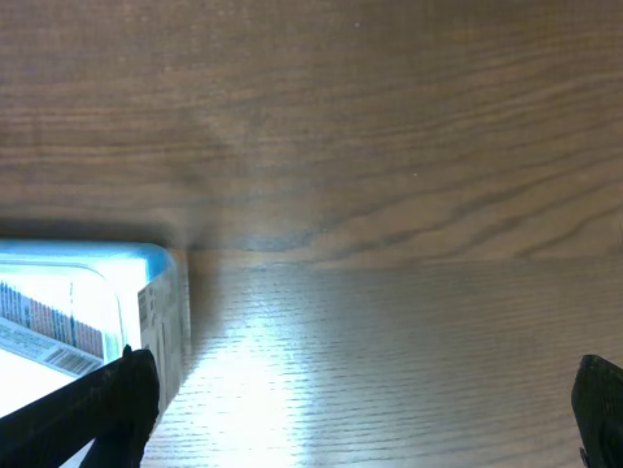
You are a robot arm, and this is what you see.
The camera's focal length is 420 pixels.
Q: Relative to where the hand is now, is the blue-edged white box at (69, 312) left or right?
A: Left
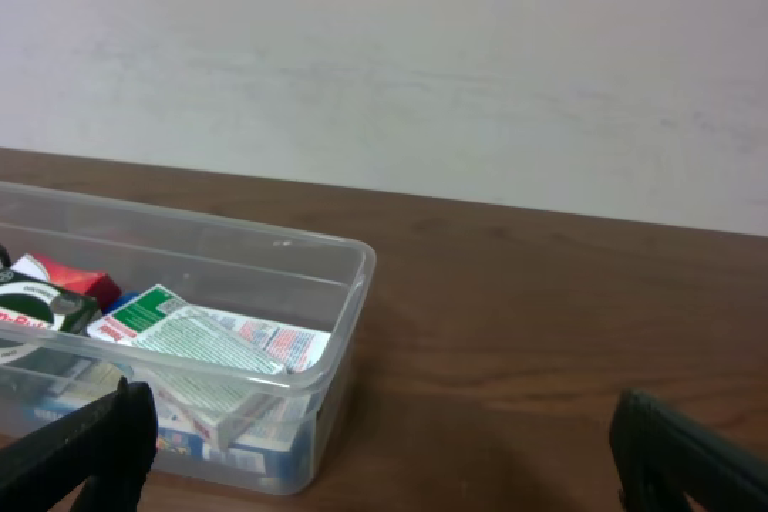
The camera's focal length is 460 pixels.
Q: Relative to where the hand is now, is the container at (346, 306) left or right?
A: Left
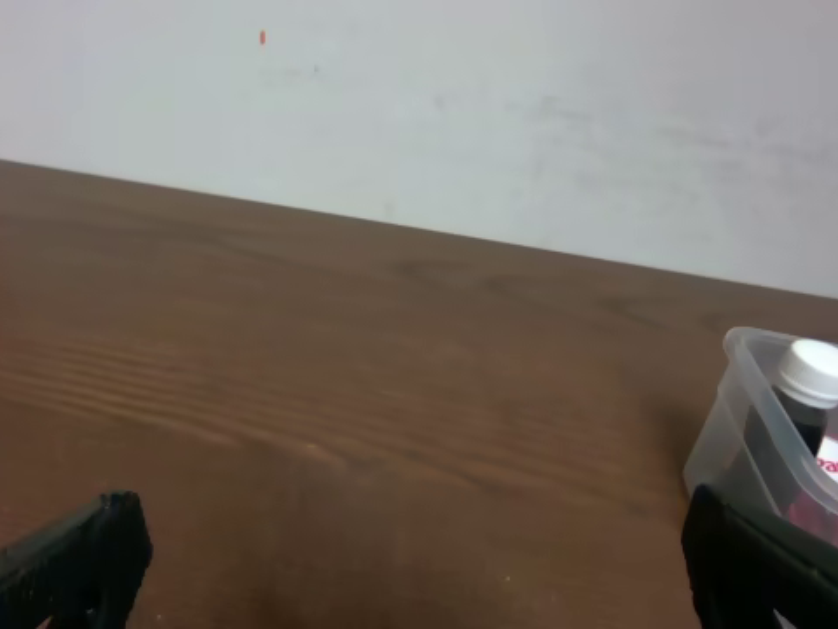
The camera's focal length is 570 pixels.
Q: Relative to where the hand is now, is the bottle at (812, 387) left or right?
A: Right
